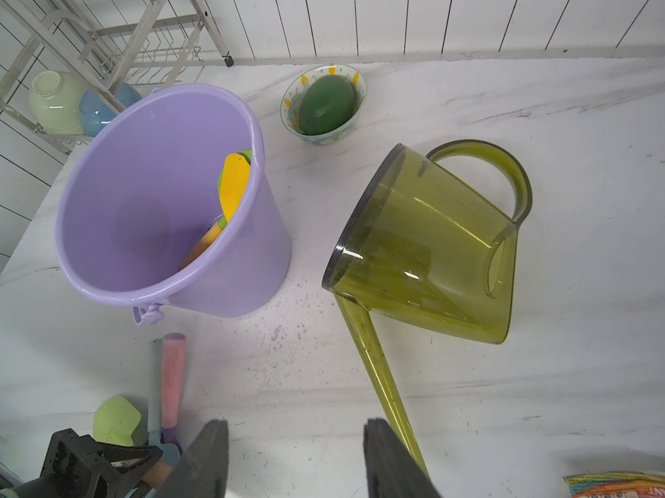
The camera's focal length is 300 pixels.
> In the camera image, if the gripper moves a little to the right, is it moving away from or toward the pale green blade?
away from
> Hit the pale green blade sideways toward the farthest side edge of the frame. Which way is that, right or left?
right
